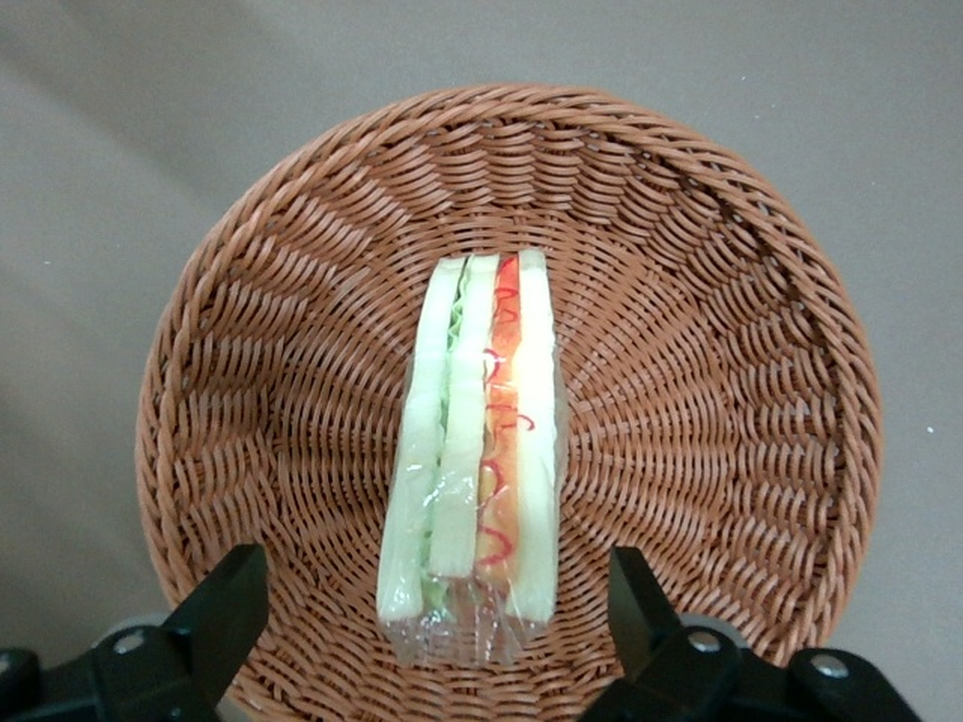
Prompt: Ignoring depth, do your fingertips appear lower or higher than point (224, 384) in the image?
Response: lower

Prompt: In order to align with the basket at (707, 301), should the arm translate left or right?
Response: right

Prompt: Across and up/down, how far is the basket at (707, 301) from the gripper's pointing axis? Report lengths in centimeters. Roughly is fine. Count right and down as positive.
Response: 11, -7

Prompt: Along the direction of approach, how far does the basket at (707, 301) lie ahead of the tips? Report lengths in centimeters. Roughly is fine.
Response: 11

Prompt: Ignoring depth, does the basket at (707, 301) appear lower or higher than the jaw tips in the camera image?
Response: higher

